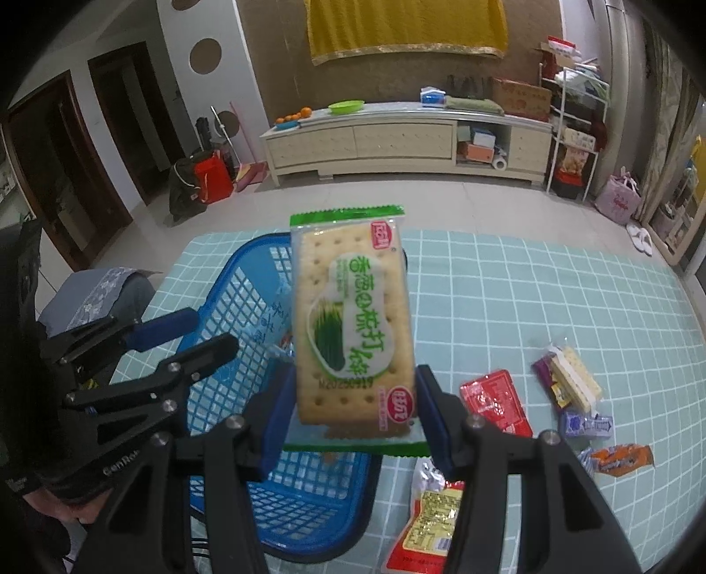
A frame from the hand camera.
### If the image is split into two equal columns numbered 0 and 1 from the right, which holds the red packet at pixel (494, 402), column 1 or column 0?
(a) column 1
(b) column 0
(b) column 0

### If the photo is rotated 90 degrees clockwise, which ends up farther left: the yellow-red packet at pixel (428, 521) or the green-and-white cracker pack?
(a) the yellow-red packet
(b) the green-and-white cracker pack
(a) the yellow-red packet

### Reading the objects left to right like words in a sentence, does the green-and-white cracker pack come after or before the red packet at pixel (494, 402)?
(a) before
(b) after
(a) before

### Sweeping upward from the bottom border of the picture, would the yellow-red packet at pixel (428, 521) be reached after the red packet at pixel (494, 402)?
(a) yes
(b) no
(b) no

